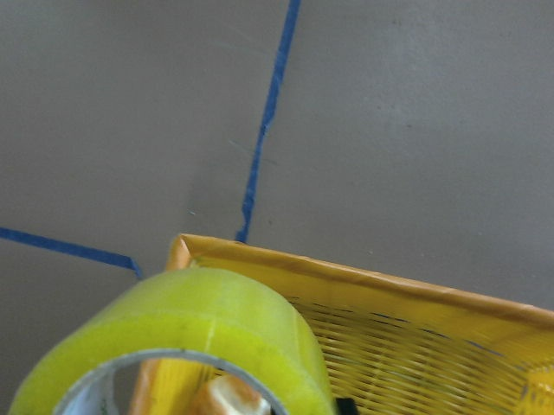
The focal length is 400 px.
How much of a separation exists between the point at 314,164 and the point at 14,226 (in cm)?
27.7

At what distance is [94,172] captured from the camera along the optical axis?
0.360 metres

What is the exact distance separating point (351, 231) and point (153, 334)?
233 mm

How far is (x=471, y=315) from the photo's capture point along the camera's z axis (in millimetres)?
244

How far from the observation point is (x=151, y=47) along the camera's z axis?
0.370 m

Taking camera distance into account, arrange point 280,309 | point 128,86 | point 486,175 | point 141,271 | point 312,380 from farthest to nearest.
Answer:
point 128,86 → point 141,271 → point 486,175 → point 280,309 → point 312,380

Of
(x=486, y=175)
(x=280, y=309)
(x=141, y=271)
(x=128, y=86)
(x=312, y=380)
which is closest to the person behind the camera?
(x=312, y=380)

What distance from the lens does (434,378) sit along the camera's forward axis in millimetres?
284

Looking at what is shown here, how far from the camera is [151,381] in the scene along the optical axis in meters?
0.253

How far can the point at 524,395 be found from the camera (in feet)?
0.897

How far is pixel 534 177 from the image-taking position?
304 mm

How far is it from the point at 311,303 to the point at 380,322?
5.2 cm

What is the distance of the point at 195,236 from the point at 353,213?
0.129m

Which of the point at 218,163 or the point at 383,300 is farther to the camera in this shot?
the point at 218,163

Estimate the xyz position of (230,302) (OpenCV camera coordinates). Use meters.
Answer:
(-0.014, 0.028, 0.118)

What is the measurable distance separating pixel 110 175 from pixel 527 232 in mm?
344

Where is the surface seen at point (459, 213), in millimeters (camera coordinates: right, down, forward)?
(139, 6, 308)

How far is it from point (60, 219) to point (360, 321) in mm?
273

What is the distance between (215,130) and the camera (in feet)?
1.144

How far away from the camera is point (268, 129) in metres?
0.342

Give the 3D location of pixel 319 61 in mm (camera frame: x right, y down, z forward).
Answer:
(36, -124, 344)

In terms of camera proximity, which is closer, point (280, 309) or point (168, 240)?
point (280, 309)

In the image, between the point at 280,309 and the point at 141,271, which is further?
the point at 141,271
